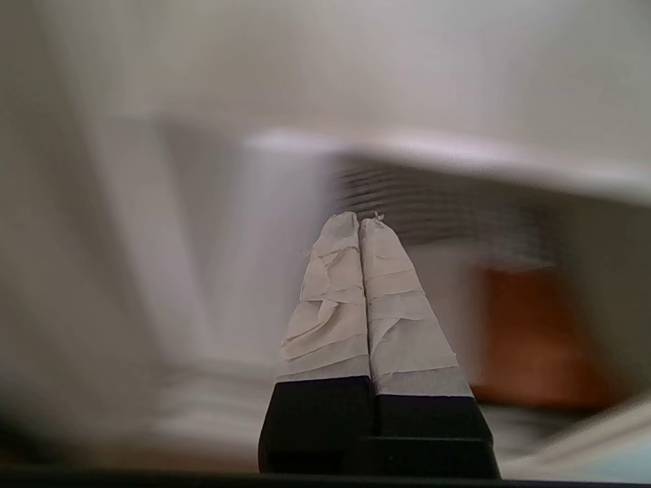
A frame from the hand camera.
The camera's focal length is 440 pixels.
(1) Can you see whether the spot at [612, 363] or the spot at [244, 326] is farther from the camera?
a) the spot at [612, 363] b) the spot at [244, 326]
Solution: b
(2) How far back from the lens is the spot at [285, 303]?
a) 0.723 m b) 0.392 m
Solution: a
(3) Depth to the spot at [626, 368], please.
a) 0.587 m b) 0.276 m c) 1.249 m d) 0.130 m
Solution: a
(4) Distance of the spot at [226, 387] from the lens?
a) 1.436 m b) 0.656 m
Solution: b
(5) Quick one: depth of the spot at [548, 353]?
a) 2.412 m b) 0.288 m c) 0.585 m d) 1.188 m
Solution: c
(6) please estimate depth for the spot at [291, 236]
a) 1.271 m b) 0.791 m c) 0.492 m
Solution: b
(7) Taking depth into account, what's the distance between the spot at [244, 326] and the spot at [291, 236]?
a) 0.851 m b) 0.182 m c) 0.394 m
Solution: b
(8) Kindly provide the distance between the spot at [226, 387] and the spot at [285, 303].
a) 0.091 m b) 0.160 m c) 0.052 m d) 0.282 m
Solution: b
